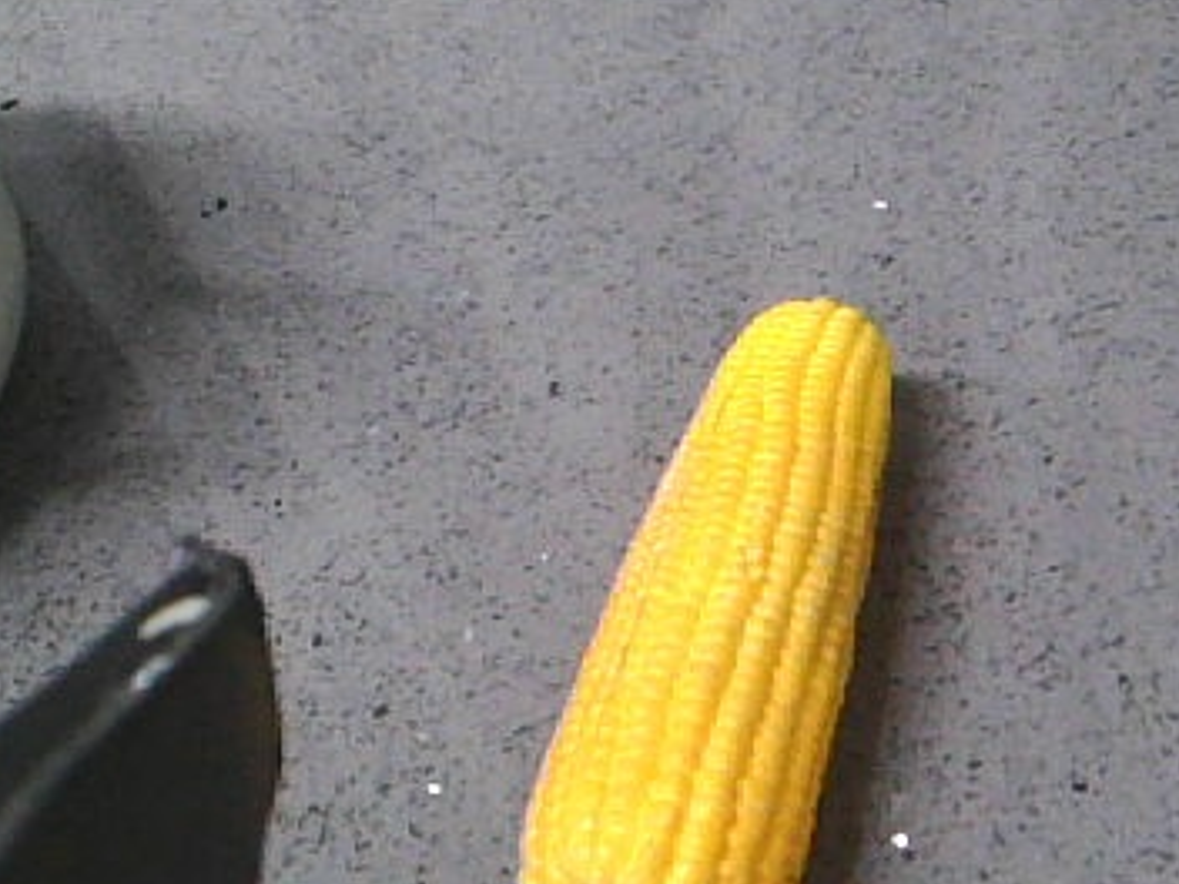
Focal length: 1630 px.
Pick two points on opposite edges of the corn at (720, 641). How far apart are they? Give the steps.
Physical size ≈ 4.8 cm
Edge pixels: (607, 604), (842, 682)
Apparent size = √((842 − 607)² + (682 − 604)²) = 248 px
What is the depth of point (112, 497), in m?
0.42
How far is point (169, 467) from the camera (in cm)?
42.7
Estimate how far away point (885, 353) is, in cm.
38.5
